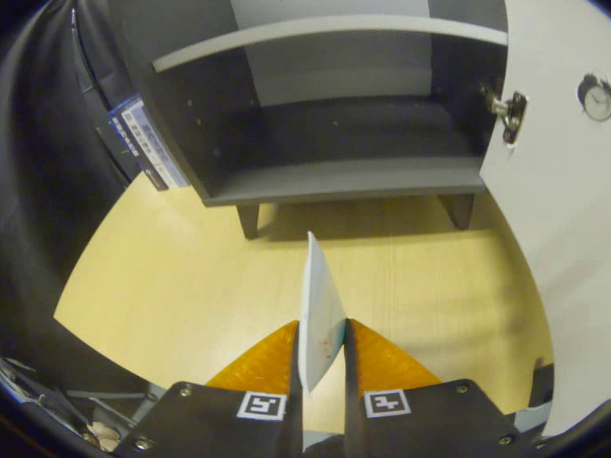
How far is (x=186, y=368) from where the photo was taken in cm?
29.1

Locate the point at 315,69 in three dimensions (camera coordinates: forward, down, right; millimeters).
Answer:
(413, -346, 12)

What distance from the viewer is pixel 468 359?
23.1 cm

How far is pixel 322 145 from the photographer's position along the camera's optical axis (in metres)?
0.341

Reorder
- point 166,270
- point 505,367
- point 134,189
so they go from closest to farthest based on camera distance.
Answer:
point 505,367, point 166,270, point 134,189

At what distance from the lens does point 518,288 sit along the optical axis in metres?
0.267

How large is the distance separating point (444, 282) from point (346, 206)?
0.204 metres

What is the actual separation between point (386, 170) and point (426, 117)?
17.7 centimetres

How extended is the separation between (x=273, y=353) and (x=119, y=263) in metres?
0.508

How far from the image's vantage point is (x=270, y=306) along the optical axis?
0.336m

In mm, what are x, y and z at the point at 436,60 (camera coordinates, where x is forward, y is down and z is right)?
(334, -347, 227)

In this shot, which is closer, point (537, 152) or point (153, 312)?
point (537, 152)

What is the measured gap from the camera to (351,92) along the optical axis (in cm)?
44.3

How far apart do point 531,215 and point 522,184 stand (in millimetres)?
34

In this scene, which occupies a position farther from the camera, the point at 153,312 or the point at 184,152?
the point at 153,312

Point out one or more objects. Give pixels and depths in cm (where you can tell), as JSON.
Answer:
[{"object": "small clock", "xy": [597, 96]}, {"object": "pale shelf", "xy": [326, 30], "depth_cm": 14.5}, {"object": "thin pale-blue flat packet", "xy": [319, 304]}, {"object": "light wooden tabletop", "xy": [174, 288], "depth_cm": 38.4}, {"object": "metal hinge", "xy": [510, 112], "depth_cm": 15.9}, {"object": "small dark-grey cabinet", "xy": [336, 178], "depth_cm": 28.9}]

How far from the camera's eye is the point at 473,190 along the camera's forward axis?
249 millimetres

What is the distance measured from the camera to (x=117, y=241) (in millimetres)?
495
